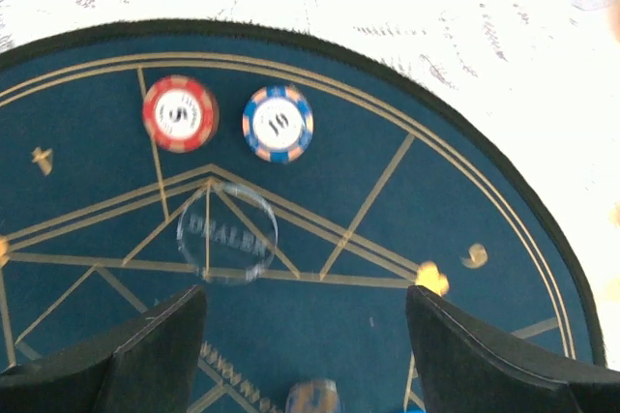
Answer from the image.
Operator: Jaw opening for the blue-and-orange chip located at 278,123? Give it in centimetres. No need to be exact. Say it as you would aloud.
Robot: four centimetres
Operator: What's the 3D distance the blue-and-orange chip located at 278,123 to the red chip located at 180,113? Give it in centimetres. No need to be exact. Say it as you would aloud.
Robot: six centimetres
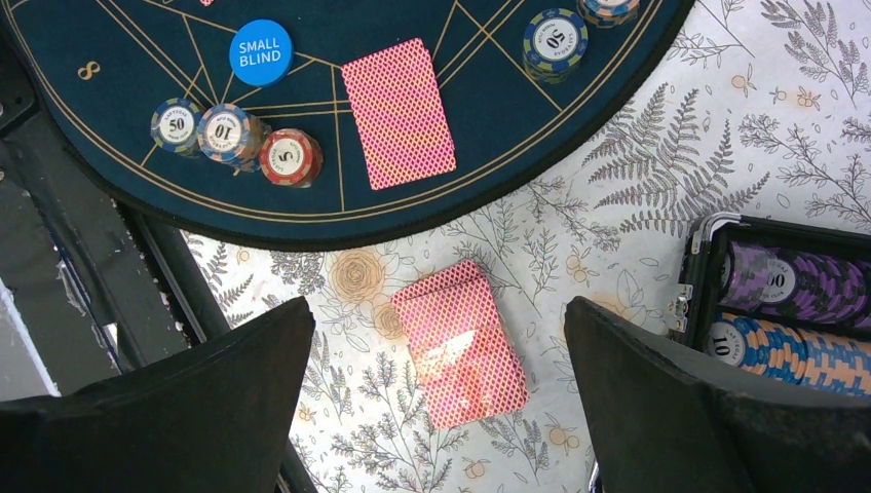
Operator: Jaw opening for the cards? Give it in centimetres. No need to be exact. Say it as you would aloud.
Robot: six centimetres
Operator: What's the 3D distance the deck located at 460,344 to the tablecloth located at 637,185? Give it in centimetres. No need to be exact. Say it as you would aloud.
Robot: sixteen centimetres
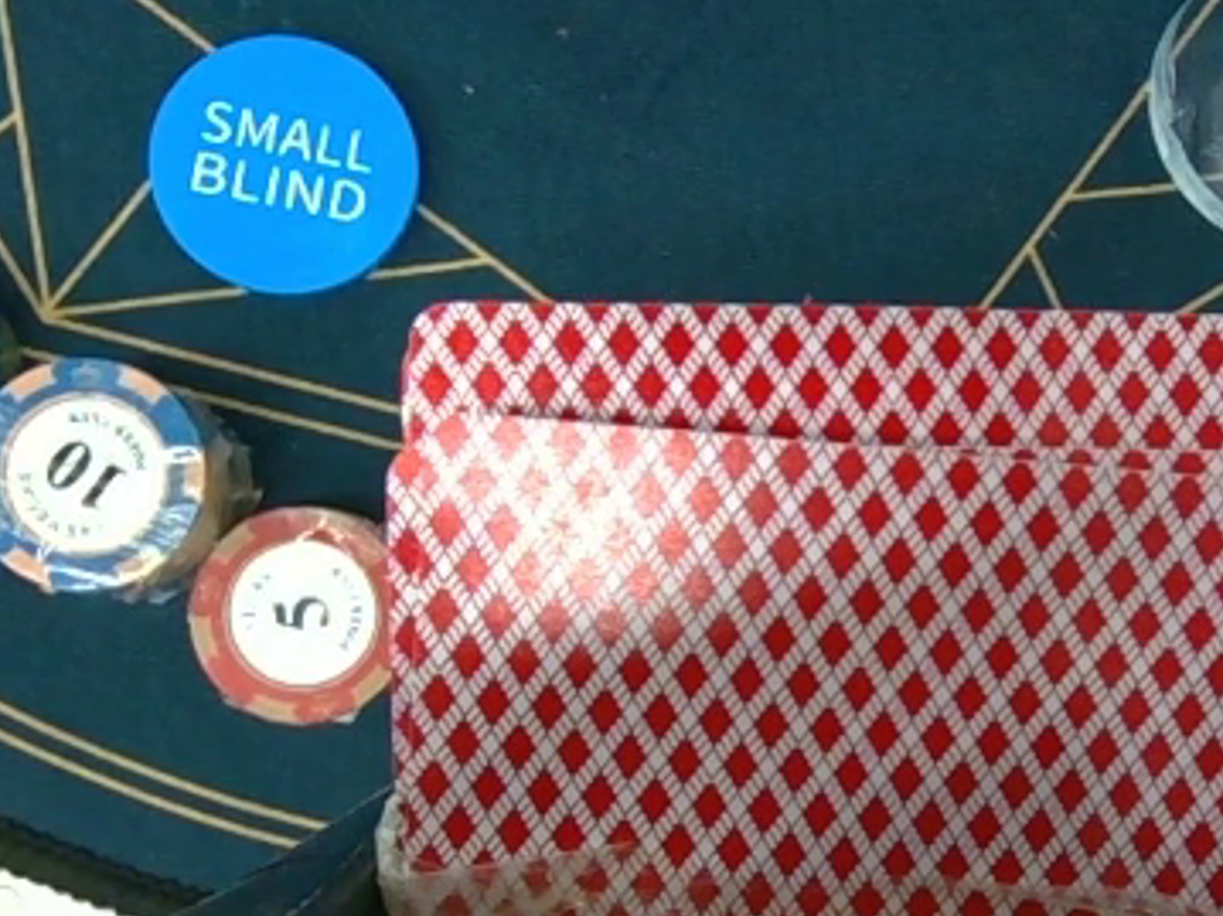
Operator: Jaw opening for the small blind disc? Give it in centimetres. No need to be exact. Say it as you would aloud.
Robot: five centimetres
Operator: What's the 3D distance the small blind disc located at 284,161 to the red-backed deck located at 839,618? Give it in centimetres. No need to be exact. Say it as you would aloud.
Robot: twenty-two centimetres
